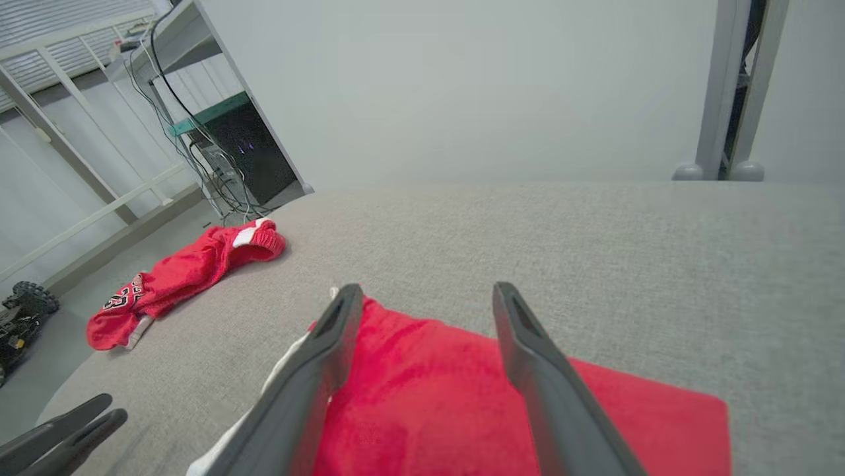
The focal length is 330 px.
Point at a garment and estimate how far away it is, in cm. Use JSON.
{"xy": [186, 273], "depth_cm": 37.0}
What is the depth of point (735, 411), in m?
0.130
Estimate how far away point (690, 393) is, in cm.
12.7
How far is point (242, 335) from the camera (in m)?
0.283
